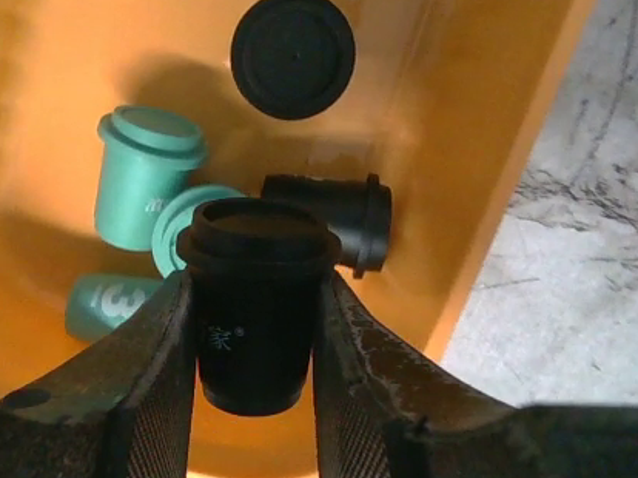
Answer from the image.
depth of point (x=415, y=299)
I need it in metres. 0.192m
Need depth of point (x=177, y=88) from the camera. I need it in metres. 0.208m
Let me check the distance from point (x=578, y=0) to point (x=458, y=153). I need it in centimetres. 5.4cm
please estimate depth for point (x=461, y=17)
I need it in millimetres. 208mm
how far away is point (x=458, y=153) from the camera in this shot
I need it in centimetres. 19.1cm
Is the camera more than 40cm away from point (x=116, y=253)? no
